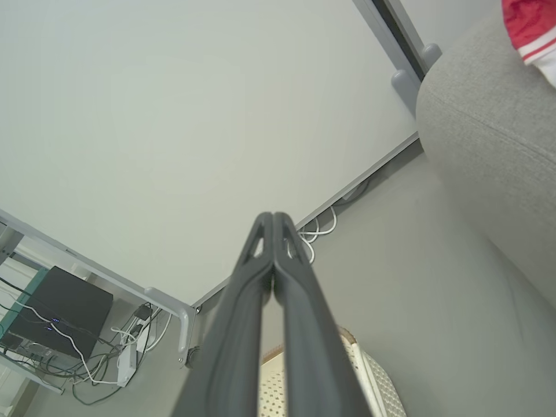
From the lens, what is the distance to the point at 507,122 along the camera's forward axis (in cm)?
23.8

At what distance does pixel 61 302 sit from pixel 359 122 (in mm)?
2044

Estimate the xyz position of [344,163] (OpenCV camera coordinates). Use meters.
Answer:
(0.176, -0.120, 0.756)

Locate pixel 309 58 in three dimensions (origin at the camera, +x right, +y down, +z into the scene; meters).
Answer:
(0.068, -0.325, 0.607)

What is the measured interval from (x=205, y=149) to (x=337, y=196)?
1.256 feet

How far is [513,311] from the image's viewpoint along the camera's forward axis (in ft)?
1.44

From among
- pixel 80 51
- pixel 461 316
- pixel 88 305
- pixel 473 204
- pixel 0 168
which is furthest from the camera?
pixel 88 305

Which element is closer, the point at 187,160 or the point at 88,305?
the point at 187,160

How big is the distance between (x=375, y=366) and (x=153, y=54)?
27.76 inches

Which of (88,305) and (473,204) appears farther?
(88,305)

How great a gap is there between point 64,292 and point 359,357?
2102 mm

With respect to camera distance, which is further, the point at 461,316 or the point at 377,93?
the point at 377,93

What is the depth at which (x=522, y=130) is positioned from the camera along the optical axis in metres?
0.22

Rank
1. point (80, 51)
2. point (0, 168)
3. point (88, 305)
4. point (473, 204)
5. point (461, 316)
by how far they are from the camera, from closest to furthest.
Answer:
point (473, 204), point (461, 316), point (80, 51), point (0, 168), point (88, 305)

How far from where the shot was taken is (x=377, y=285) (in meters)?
0.64

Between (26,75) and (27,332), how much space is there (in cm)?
130.6

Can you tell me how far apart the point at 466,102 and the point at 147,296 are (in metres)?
1.00

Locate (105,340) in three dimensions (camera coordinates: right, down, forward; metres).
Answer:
(-1.005, 0.771, 1.614)

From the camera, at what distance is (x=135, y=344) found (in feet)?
4.33

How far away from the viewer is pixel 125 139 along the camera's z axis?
2.180 feet

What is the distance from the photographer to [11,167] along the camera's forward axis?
26.45 inches

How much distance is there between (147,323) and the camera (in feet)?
4.39

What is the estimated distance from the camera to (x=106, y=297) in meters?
2.08
